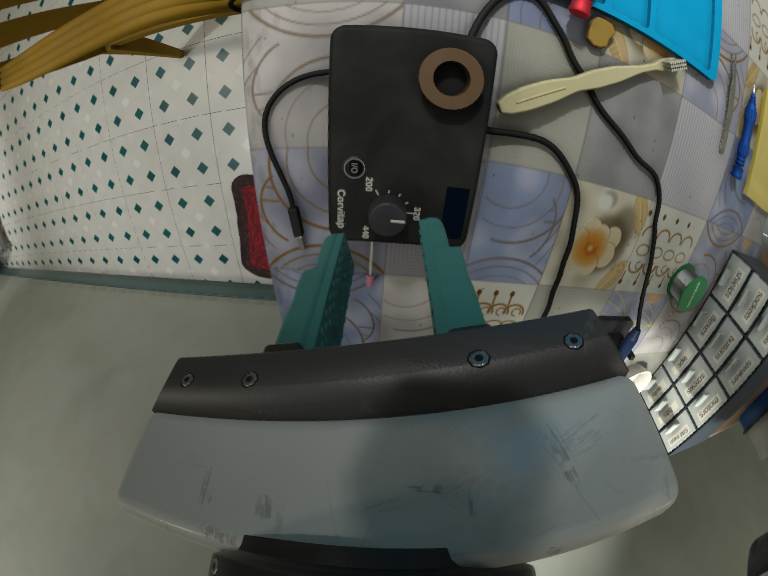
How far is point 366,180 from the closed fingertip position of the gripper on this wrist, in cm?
4.5

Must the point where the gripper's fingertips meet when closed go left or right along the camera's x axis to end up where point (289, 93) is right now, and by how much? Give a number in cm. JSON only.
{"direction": "left", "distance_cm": 6.1}

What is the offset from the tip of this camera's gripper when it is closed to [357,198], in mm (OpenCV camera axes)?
(-16, -31, 27)

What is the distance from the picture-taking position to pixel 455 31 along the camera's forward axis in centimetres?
14.3

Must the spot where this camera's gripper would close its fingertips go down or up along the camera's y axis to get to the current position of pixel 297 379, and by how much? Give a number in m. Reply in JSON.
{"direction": "down", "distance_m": 0.041}

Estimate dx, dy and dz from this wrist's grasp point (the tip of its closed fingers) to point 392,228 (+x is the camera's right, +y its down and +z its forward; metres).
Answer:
(0.004, -0.012, 0.024)

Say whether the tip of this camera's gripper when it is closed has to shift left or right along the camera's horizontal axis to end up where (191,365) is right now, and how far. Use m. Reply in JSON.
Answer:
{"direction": "left", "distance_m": 0.053}

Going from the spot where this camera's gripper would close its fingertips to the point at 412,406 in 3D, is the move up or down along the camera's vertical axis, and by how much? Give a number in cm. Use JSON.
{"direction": "down", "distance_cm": 4.3}

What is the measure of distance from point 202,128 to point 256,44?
889 millimetres

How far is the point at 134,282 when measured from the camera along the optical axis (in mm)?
1110

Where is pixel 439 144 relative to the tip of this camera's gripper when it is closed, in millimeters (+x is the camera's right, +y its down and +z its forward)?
(30, -56, 6)

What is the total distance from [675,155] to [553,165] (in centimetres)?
13.2

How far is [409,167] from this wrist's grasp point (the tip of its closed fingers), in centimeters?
5.0

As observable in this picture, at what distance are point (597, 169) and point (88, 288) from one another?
1825mm

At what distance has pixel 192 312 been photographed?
1013 mm

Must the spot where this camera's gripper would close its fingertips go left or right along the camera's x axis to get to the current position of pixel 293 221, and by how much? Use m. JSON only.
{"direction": "left", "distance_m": 0.066}

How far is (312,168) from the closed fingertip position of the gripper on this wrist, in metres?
0.093

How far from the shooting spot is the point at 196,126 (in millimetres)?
790

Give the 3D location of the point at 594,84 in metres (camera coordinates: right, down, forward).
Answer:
(0.138, -0.134, 0.144)

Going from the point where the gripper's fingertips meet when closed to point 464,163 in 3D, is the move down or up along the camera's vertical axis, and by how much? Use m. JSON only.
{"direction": "up", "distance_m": 0.048}
